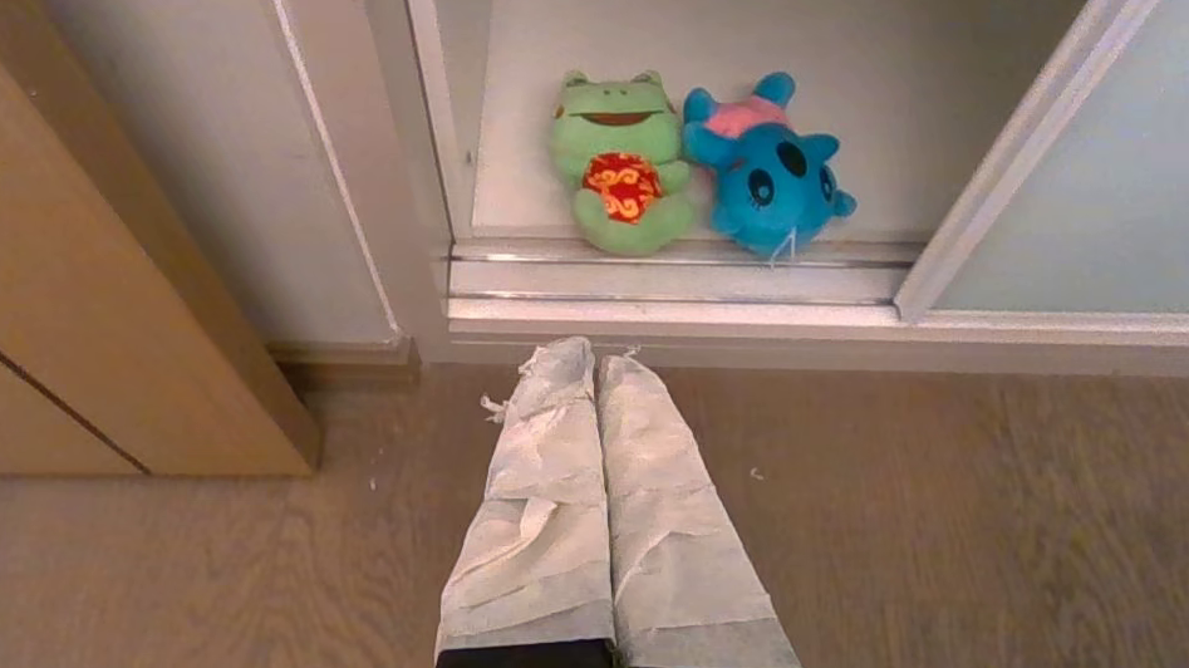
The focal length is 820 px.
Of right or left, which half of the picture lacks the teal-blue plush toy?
left
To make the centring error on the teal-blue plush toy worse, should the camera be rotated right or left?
left
